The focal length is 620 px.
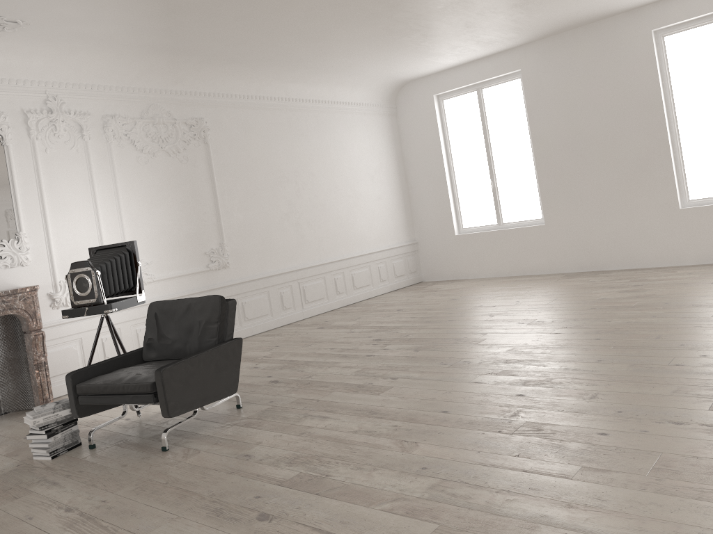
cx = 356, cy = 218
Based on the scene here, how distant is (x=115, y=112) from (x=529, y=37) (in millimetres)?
6271

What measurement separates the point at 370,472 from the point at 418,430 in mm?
628

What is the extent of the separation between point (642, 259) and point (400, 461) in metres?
7.13

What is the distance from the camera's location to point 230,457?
157 inches

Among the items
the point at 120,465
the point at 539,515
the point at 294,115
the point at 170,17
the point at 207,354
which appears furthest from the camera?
the point at 294,115

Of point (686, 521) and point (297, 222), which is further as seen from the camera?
point (297, 222)

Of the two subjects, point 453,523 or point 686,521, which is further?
point 453,523

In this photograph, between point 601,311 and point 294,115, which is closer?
point 601,311

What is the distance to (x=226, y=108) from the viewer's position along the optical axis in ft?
28.9

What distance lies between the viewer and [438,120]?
1140cm

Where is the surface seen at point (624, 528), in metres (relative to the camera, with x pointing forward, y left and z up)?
(2.48, -1.08, -1.25)

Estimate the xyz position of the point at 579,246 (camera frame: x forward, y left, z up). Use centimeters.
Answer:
(990, -359, -46)

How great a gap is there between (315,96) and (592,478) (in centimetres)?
818

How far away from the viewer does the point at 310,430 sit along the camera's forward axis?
14.0 ft

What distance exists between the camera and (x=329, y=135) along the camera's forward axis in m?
10.4

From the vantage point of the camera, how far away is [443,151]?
11.4 metres

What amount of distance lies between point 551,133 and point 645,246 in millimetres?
2295

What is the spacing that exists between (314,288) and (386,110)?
396 centimetres

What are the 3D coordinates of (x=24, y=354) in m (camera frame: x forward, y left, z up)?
(6.19, 3.34, -1.38)

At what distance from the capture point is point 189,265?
8.04m

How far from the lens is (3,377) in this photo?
625 cm

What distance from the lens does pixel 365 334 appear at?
748 cm

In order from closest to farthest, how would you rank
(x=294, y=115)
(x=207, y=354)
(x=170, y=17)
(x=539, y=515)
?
(x=539, y=515)
(x=207, y=354)
(x=170, y=17)
(x=294, y=115)
